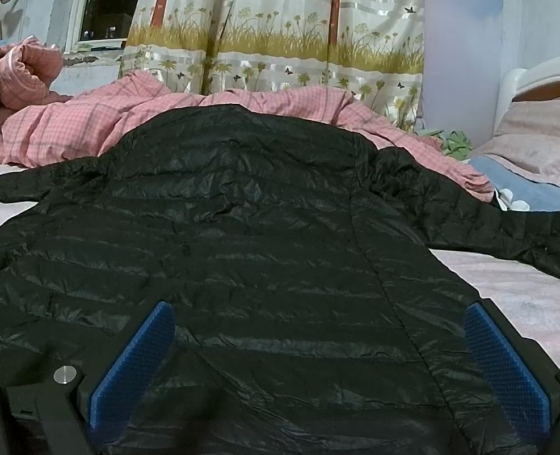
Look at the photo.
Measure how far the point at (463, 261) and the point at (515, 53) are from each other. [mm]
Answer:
1388
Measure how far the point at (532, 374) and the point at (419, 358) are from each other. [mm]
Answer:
166
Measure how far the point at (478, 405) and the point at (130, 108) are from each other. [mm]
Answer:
850
